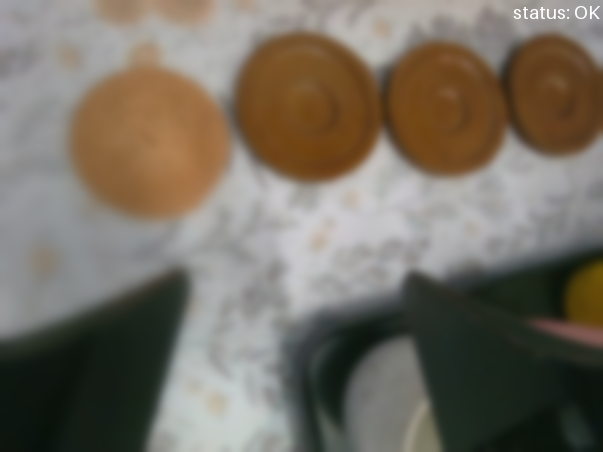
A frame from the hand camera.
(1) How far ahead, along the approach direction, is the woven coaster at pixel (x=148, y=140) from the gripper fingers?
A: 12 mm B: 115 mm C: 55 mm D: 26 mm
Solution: B: 115 mm
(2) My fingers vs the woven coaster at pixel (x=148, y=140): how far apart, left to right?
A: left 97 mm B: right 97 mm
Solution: A: left 97 mm
